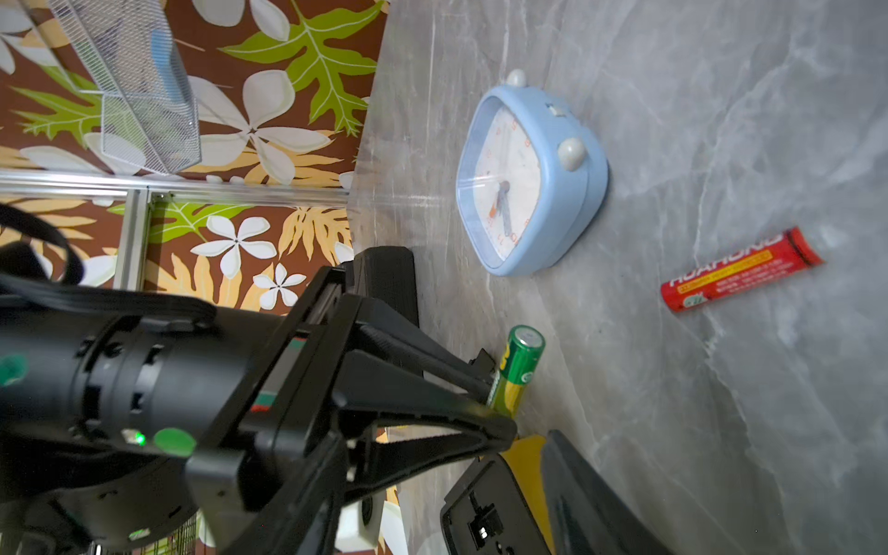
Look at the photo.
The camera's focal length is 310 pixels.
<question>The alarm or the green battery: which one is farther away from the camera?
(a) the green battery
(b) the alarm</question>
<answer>(b)</answer>
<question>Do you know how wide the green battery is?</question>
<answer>1.3 cm</answer>
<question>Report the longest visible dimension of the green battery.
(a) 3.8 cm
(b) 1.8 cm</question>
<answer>(a)</answer>
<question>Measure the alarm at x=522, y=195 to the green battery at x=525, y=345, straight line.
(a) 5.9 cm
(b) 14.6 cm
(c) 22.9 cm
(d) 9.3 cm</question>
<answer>(d)</answer>
